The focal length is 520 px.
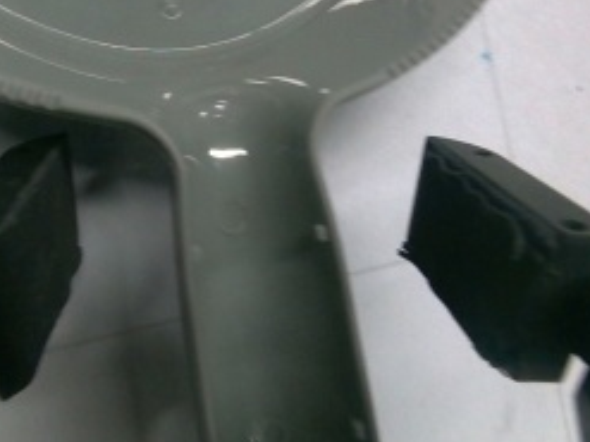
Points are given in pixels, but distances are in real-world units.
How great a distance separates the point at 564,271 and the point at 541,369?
17mm

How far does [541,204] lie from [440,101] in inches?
2.61

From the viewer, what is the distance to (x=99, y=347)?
107mm

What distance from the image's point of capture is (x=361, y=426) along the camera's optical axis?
3.33 inches

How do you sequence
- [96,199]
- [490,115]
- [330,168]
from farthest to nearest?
1. [490,115]
2. [330,168]
3. [96,199]

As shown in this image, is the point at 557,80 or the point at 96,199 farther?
the point at 557,80

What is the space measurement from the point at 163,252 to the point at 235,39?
0.051m

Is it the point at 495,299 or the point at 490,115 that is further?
the point at 490,115

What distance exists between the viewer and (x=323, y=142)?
131mm

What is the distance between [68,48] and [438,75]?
95mm

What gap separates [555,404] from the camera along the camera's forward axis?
0.507ft

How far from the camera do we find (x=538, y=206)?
8.5 cm

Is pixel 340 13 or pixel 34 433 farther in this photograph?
pixel 340 13

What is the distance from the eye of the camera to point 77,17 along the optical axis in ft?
0.332

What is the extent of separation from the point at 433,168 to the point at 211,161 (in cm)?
4.1

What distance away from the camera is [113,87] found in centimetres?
9.6

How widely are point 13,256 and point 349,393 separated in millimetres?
56

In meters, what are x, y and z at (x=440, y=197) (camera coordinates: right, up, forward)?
(0.026, 0.004, 0.101)

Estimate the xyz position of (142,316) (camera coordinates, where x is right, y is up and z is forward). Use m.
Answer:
(-0.034, -0.021, 0.111)

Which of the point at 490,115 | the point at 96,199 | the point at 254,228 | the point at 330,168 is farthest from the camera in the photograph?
the point at 490,115

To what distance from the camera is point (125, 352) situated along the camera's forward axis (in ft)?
0.358

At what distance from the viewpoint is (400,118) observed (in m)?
0.140

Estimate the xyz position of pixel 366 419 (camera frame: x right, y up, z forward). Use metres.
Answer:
(0.011, -0.031, 0.085)
